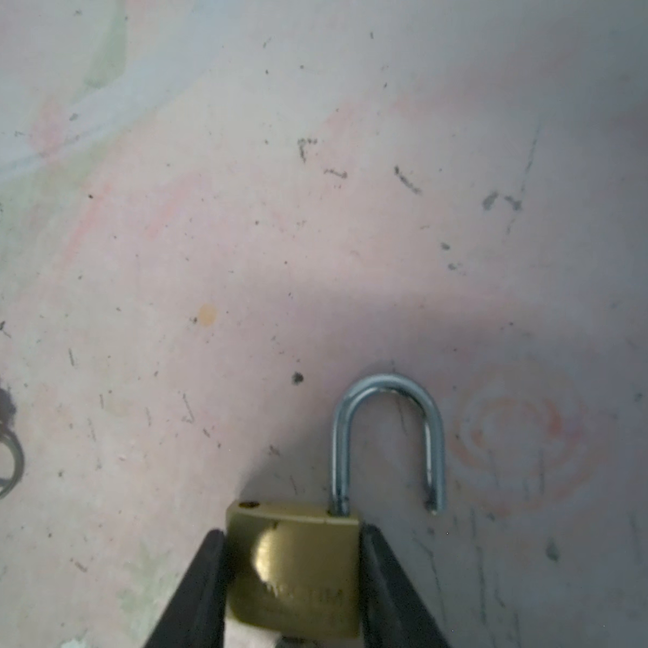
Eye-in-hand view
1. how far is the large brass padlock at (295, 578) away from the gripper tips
8 millimeters
